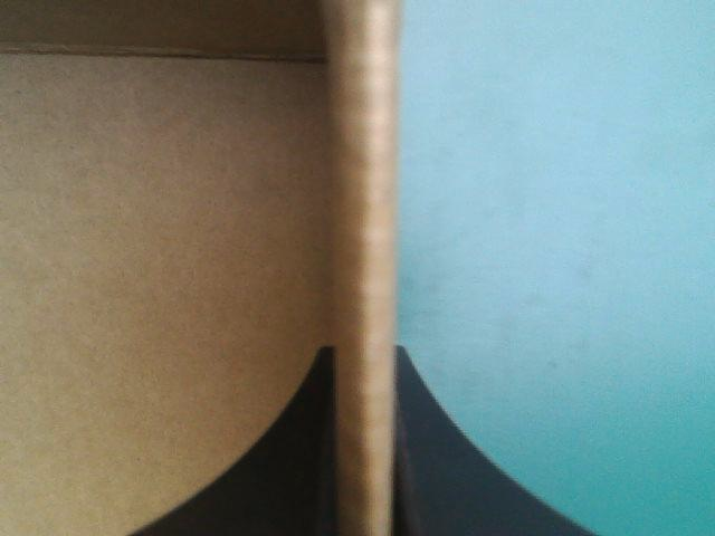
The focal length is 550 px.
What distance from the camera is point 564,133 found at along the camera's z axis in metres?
0.211

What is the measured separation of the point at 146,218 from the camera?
155 millimetres

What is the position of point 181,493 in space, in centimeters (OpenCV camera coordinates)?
(-5.4, 7.8, 17.3)

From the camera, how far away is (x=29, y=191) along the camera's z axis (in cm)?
15.4

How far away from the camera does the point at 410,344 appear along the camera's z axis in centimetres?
21.9

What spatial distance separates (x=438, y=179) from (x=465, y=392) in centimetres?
8.6

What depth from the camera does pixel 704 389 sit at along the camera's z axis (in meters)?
0.223

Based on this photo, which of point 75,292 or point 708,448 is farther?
point 708,448

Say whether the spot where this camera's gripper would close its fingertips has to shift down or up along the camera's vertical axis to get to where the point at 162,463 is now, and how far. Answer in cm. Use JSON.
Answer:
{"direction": "down", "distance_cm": 3.6}

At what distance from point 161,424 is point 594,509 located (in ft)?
0.562

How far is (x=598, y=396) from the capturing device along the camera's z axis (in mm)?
219

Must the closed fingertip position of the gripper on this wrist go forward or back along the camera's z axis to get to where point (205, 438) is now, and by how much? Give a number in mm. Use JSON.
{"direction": "forward", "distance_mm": 46}

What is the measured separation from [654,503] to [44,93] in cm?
26.1

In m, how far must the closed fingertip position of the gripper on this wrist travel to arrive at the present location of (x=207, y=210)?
0.068

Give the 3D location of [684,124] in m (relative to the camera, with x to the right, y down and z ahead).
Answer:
(0.125, -0.045, 0.212)

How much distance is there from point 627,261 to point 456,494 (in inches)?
6.91

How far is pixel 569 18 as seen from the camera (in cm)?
20.6

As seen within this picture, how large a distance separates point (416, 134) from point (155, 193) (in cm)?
10.1

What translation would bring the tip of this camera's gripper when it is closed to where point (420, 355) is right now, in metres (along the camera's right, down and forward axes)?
(0.024, 0.013, 0.097)

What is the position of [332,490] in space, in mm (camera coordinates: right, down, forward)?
(-3, 31, 70)

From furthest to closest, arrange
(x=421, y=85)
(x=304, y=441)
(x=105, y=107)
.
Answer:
(x=421, y=85), (x=105, y=107), (x=304, y=441)

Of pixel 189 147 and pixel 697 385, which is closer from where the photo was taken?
pixel 189 147

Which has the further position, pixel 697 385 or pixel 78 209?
pixel 697 385

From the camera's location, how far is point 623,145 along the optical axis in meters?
0.212

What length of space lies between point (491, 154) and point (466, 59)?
3.7 centimetres

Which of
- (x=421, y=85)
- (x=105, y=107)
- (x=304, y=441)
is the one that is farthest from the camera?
(x=421, y=85)

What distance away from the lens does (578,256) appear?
0.215 m
